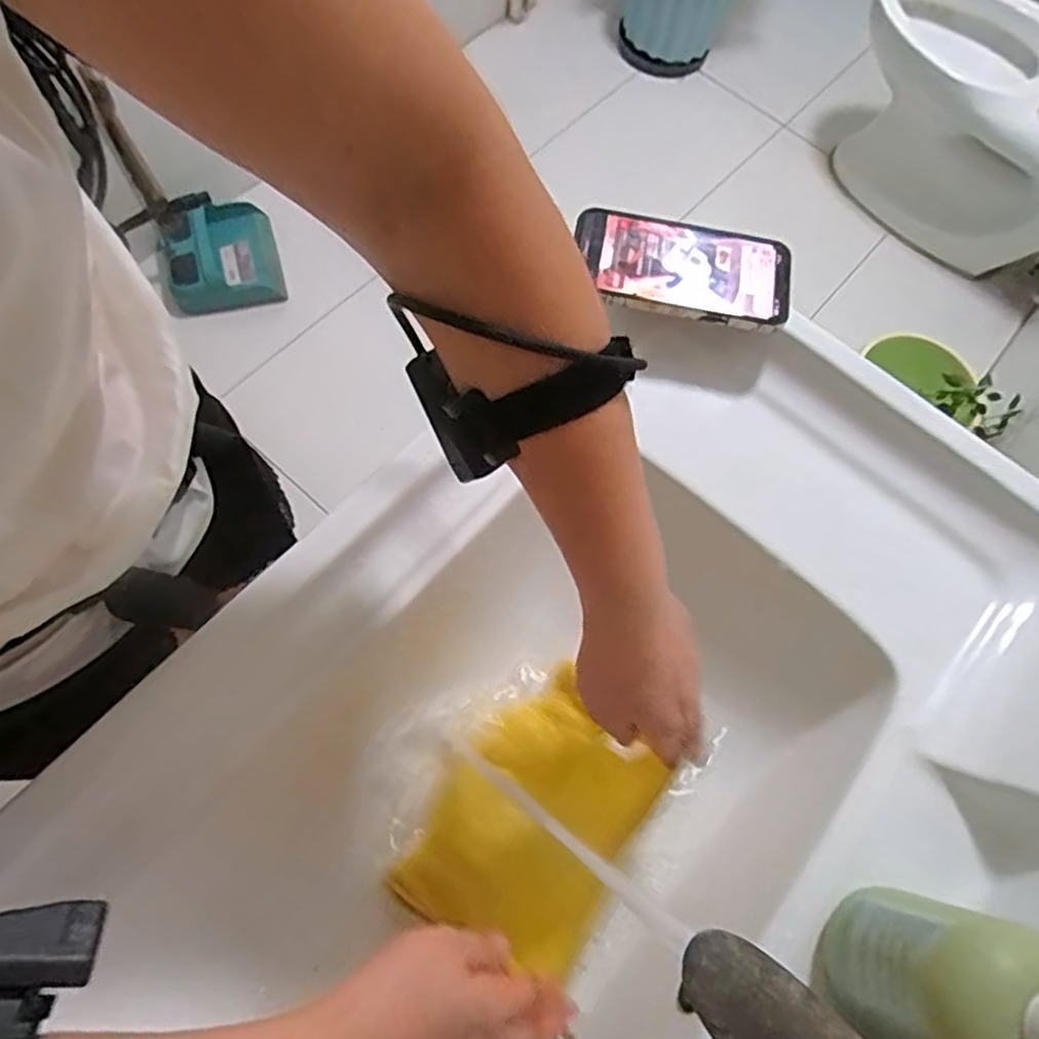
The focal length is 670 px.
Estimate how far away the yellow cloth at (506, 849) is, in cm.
47.7
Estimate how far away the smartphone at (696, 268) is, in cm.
51.5
